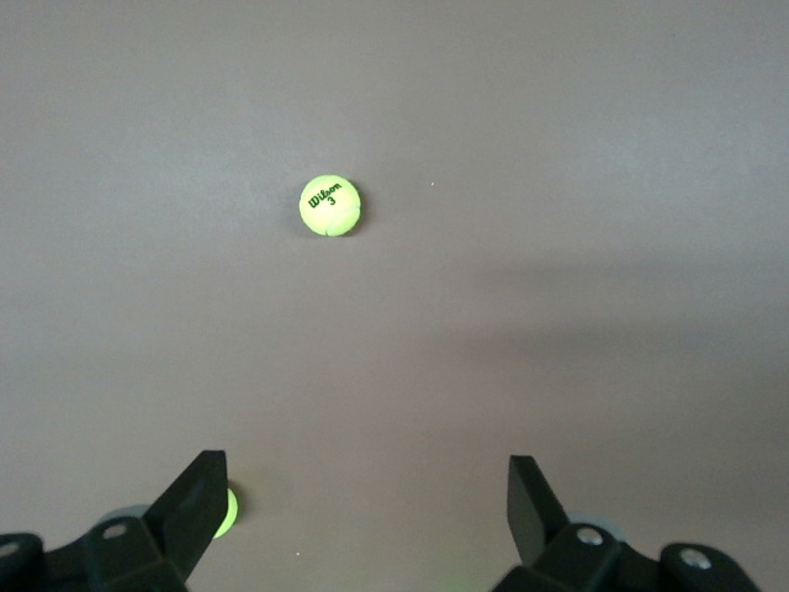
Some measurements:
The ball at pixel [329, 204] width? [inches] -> 2.6
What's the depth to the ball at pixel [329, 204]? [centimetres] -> 51.7
